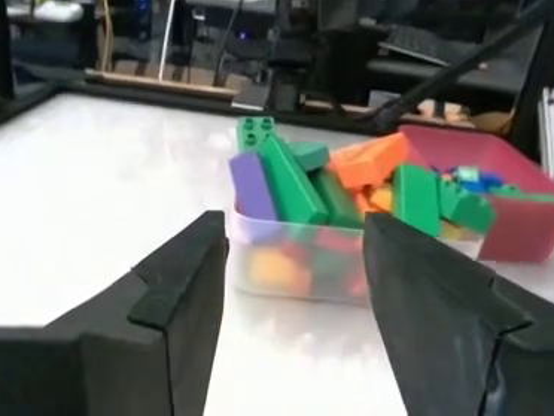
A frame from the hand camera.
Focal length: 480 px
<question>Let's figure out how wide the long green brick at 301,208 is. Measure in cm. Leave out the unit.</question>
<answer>2.8</answer>
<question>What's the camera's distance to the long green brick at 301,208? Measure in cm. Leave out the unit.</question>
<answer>34.3</answer>
